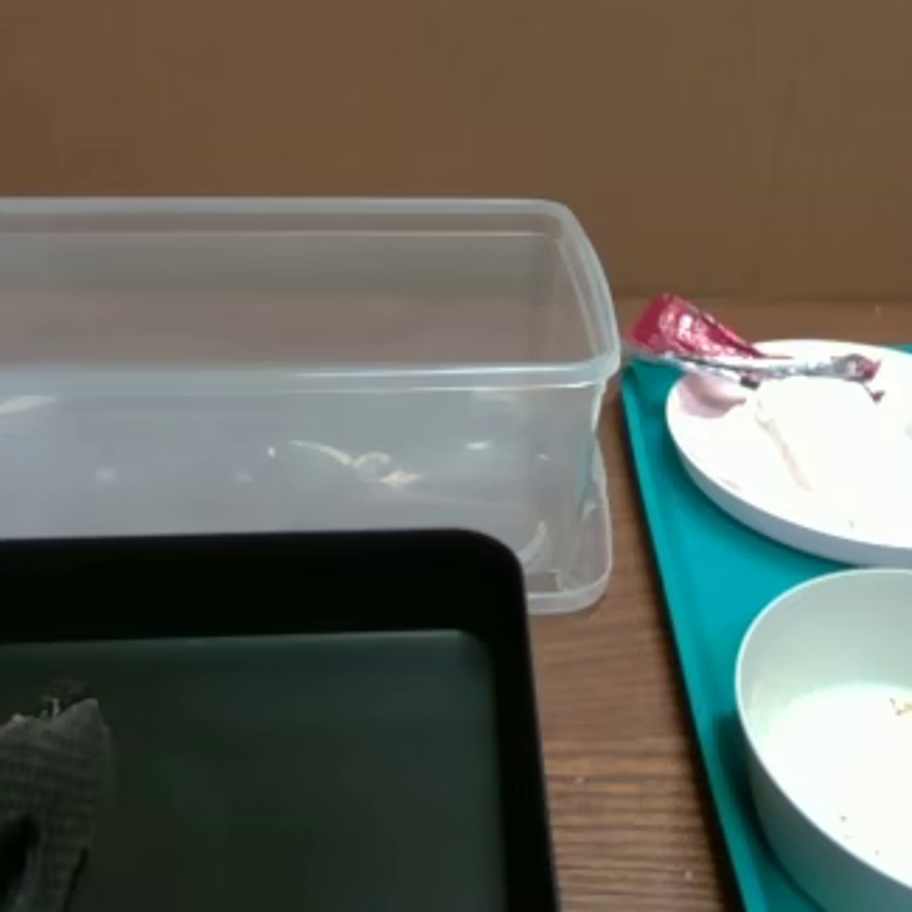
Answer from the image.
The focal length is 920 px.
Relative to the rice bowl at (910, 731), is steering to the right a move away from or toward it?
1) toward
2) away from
1) toward
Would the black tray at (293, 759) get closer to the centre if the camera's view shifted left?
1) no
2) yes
2) yes
